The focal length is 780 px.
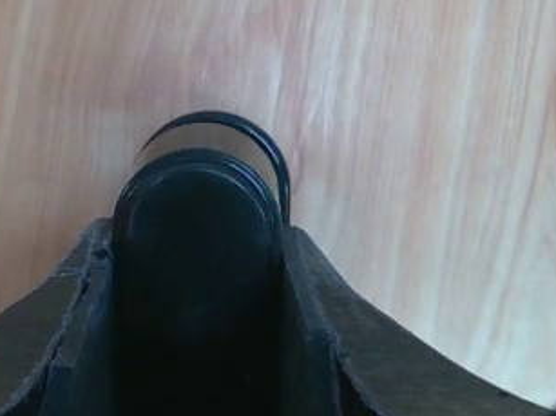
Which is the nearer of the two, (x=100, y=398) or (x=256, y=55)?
(x=100, y=398)

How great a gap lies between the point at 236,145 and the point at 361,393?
6.5 centimetres

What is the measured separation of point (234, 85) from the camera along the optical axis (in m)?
0.193

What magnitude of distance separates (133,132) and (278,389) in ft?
0.284

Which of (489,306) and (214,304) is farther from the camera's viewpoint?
(489,306)

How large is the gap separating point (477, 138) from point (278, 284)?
9.6cm

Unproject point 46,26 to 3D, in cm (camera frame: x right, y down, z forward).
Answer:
(-5.8, -4.5, 18.8)

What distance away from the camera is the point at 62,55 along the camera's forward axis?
0.619ft

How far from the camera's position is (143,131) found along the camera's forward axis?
191 mm

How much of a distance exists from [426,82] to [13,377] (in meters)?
0.145

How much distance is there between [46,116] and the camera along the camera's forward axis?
188 millimetres

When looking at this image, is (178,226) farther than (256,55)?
No

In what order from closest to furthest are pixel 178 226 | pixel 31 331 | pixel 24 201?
pixel 31 331
pixel 178 226
pixel 24 201

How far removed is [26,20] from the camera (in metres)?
0.187

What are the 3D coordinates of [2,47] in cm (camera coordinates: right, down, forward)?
(-6.9, -4.0, 18.7)

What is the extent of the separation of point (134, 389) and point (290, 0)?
0.110 m

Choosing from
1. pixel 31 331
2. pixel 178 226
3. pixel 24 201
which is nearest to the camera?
pixel 31 331

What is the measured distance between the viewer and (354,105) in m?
0.197

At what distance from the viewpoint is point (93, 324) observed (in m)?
0.097

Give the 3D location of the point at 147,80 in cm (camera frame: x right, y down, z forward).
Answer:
(-3.3, -3.2, 19.1)

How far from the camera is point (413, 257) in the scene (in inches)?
7.81

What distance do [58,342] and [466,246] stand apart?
0.133m

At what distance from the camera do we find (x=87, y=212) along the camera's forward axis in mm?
189
